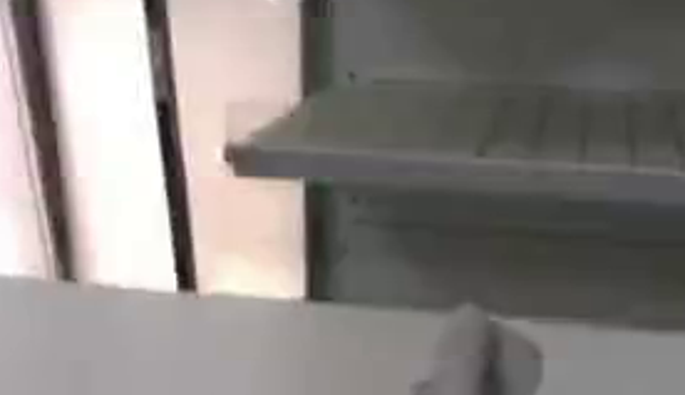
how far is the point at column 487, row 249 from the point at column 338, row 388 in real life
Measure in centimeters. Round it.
It comes to 99 cm.
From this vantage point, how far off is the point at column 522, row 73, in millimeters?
Close to 1234 mm.
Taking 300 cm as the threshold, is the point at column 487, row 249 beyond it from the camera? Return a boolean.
false
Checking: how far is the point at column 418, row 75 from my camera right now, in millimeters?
About 1282 mm from the camera.
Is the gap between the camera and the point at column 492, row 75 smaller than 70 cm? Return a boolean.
false
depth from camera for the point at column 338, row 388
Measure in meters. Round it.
It's 0.33 m away.
